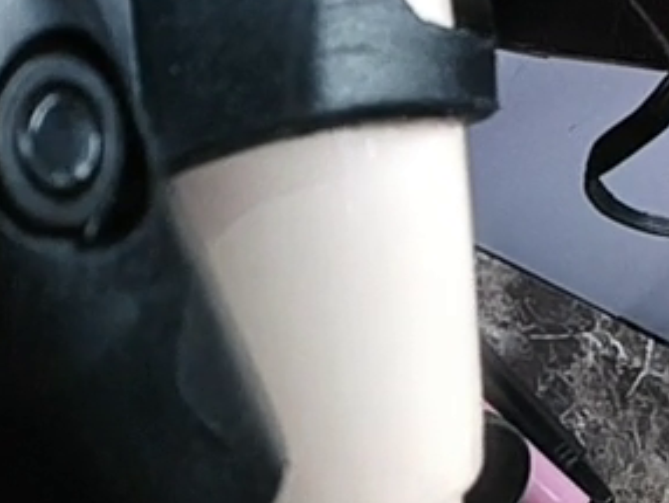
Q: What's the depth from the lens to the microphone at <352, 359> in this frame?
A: Approximately 6.6 cm.
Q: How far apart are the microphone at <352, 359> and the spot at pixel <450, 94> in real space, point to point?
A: It's about 2.3 cm.
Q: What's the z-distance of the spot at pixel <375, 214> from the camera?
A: Its depth is about 6.5 cm.
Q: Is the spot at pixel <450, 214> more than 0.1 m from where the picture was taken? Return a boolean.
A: false
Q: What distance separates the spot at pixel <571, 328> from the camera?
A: Roughly 62.7 cm from the viewpoint.
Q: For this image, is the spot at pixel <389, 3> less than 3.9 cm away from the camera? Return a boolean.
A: false
